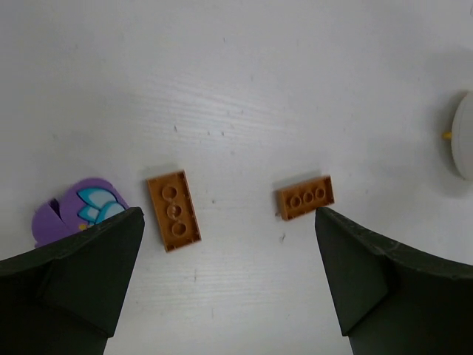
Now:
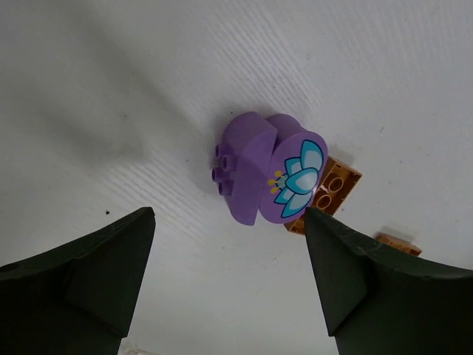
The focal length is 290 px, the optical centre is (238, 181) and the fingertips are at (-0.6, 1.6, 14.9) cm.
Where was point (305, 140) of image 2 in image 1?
[78, 191]
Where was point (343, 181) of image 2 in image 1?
[175, 185]
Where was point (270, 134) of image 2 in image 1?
[43, 206]
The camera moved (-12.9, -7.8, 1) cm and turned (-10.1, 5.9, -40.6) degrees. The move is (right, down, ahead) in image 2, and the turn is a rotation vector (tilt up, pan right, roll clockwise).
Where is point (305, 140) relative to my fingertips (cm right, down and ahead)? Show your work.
Same point in image 1: (78, 191)
Lens distortion: small
Without the rotation = (78, 191) rotated by (10.1, -5.9, 40.6) degrees = (85, 13)
Parallax in x = 85 - 305 = -220 px
Pixels from centre = 85 - 238 = -153 px
Depth = (focal length * move right - pixels from centre * move ahead) / parallax = (290 * (-12.9) - (-153) * 1) / (-220) = (-3741 - (-153)) / (-220) = -3588 / (-220) = 16.3 cm
Right of the camera = (x - centre x) * depth / focal length = (305 - 238) * 16.3 / 290 = 3.8 cm
Down from the camera = (y - centre y) * depth / focal length = (140 - 181) * 16.3 / 290 = -2.3 cm
From the fingertips = (right, down, depth) - fingertips = (3.8, -2.3, 16.3) - (-0.6, 1.6, 14.9) = (4.4, -3.9, 1.4) cm
Between the fingers? no
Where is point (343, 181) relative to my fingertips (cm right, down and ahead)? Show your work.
Same point in image 1: (175, 185)
Lens distortion: small
Without the rotation = (175, 185) rotated by (10.1, -5.9, 40.6) degrees = (175, 82)
Parallax in x = 175 - 343 = -168 px
Pixels from centre = 175 - 238 = -63 px
Depth = (focal length * move right - pixels from centre * move ahead) / parallax = (290 * (-12.9) - (-63) * 1) / (-168) = (-3741 - (-63)) / (-168) = -3678 / (-168) = 21.9 cm
Right of the camera = (x - centre x) * depth / focal length = (343 - 238) * 21.9 / 290 = 7.9 cm
Down from the camera = (y - centre y) * depth / focal length = (181 - 181) * 21.9 / 290 = 0.0 cm
From the fingertips = (right, down, depth) - fingertips = (7.9, 0.0, 21.9) - (-0.6, 1.6, 14.9) = (8.5, -1.6, 7.0) cm
Between the fingers? no
